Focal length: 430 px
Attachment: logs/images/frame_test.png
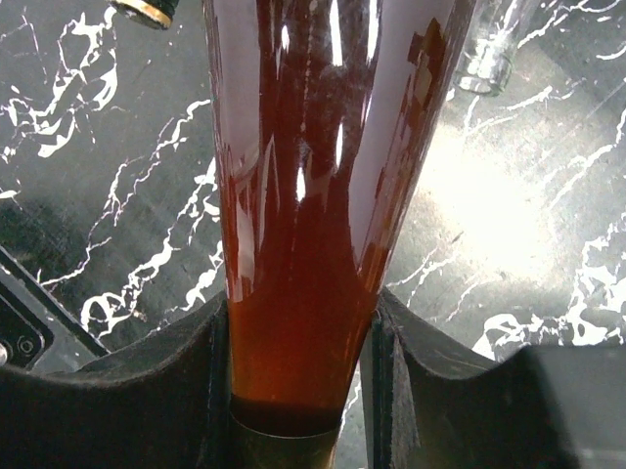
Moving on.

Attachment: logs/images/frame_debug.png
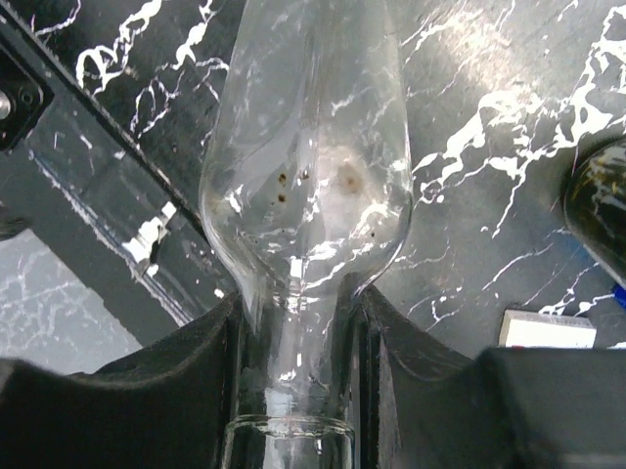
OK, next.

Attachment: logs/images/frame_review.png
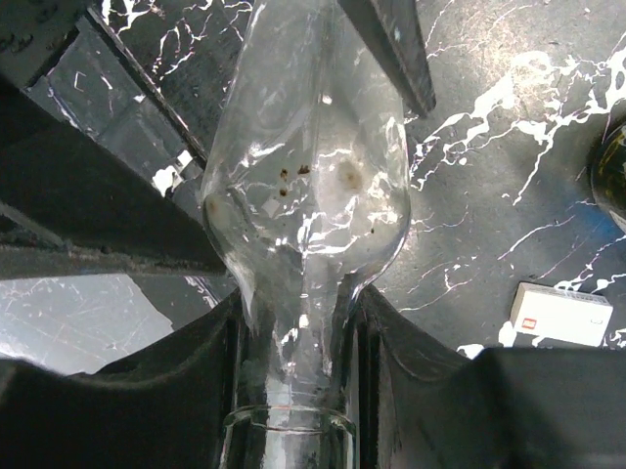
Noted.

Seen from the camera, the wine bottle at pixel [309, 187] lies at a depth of 4.4 in.
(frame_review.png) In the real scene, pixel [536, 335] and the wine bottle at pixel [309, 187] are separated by 10.1 in, point to point.
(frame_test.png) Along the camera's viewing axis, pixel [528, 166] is 10.0 in out.
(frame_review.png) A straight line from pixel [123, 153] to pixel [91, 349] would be 7.9 in long.
